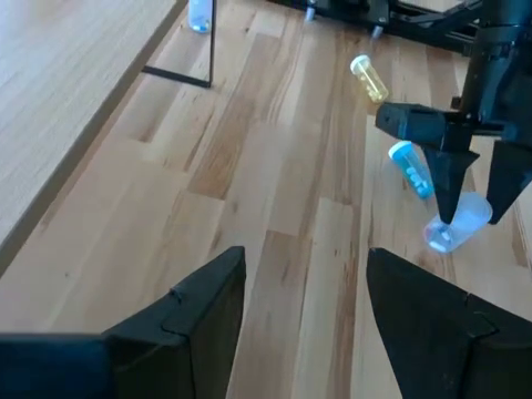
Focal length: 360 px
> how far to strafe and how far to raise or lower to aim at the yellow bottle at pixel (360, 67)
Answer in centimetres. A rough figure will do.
right 9, then up 6
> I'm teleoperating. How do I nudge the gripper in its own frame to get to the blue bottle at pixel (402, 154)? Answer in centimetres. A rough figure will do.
right 12, then down 3, then forward 29
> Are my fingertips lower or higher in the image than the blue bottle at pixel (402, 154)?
lower
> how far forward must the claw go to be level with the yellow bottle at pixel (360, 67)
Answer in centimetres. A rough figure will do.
40
